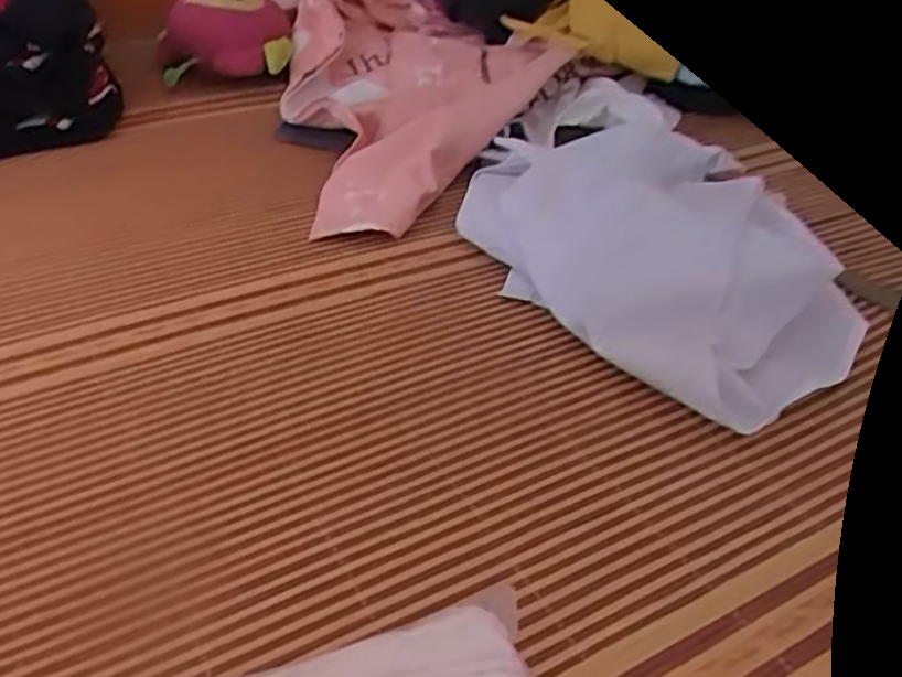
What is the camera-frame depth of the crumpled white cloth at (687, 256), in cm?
61.4
